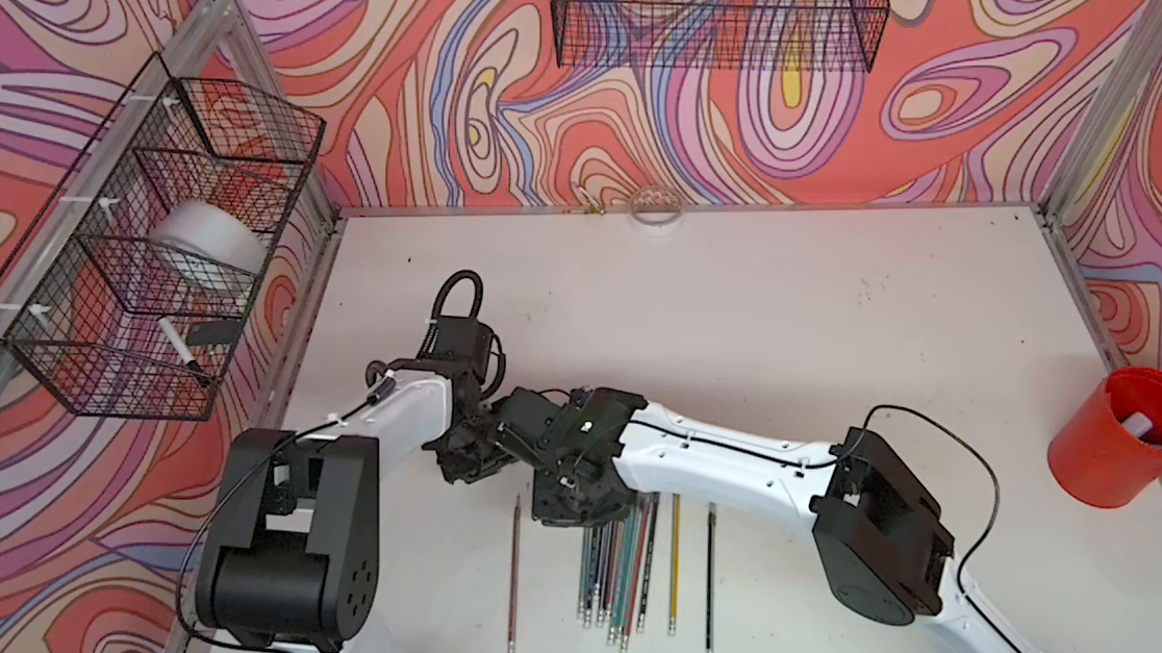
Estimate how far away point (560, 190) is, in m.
1.240
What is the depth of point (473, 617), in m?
0.843
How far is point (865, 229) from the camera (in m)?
1.214
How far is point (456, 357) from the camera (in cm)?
78.3
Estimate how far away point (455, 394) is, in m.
0.701
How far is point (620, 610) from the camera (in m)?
0.837
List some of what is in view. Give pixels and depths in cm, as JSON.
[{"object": "black pencil", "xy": [711, 525], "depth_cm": 89.6}, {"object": "white tape roll", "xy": [208, 229], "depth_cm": 75.9}]
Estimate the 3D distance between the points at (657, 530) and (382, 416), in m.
0.424
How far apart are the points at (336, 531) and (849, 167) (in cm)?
95.7
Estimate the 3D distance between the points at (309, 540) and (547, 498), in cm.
33.7
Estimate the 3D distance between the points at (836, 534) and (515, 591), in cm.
47.3
